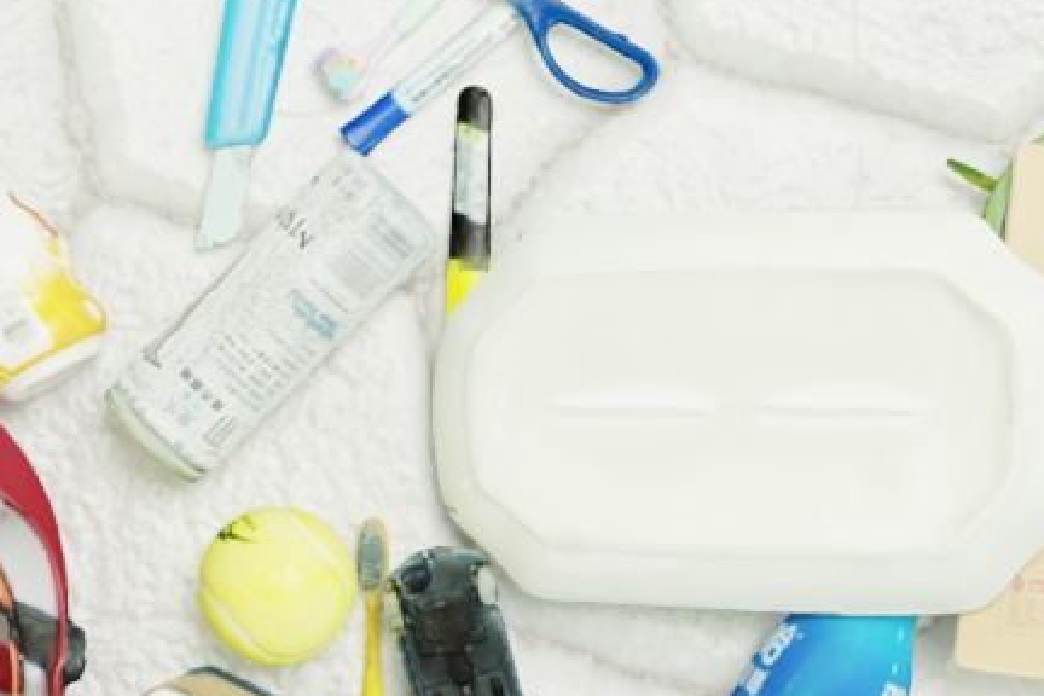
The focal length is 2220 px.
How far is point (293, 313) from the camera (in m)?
0.893
